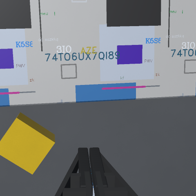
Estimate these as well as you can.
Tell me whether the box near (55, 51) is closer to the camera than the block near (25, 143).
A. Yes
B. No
A.
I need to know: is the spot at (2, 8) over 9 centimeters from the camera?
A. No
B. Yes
B.
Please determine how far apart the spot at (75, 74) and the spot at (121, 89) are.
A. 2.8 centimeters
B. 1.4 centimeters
A.
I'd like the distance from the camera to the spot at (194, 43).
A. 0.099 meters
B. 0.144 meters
B.
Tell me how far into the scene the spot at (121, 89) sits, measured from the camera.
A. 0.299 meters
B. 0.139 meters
B.
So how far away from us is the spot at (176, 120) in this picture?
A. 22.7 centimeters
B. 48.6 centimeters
A.
